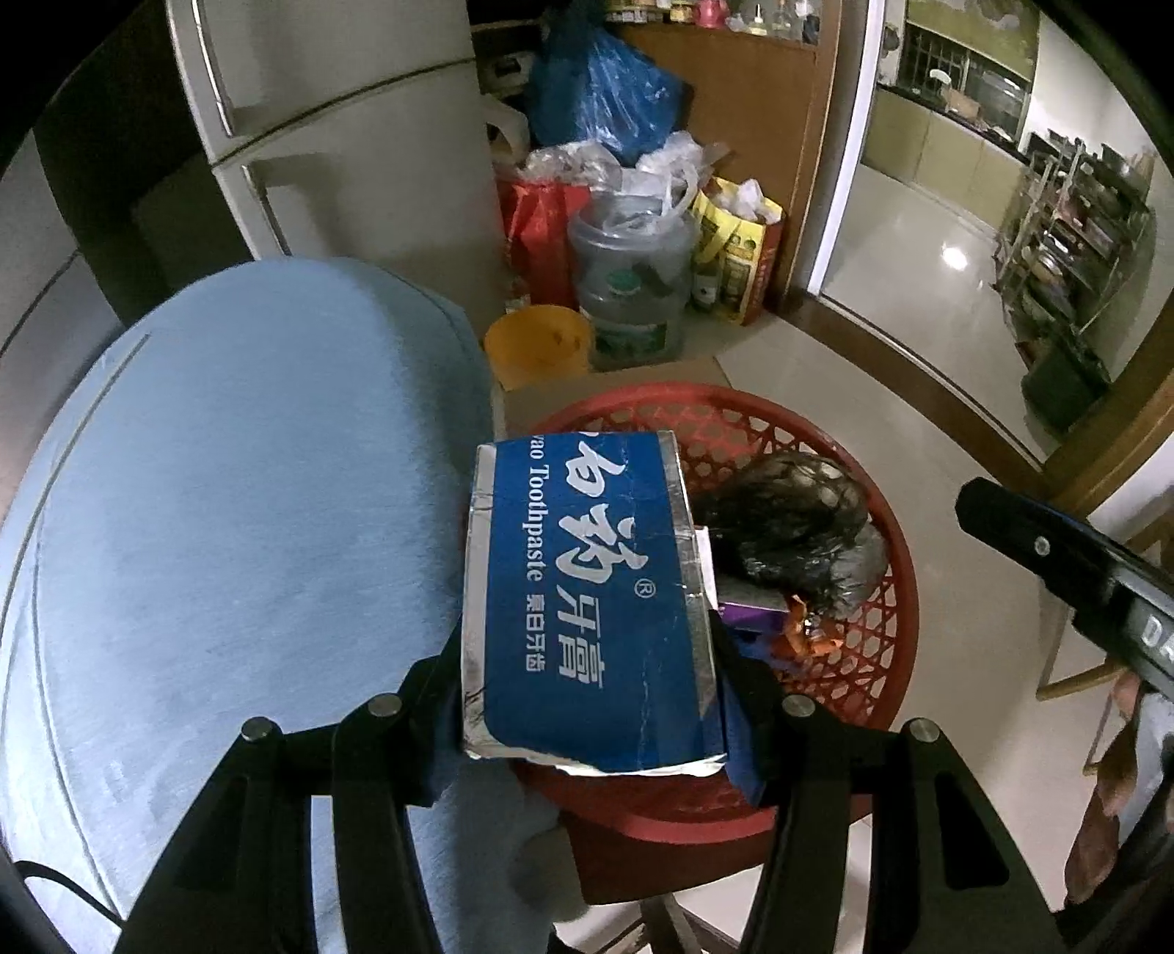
> At which pixel can you see a blue toothpaste box, and how far away, in meters?
(587,595), 0.098 meters
> Is a light blue cloth visible? Yes or no?
Yes.
> Locate a crumpled black plastic bag and estimate the distance from the camera (meters).
(793,529), 0.202 meters
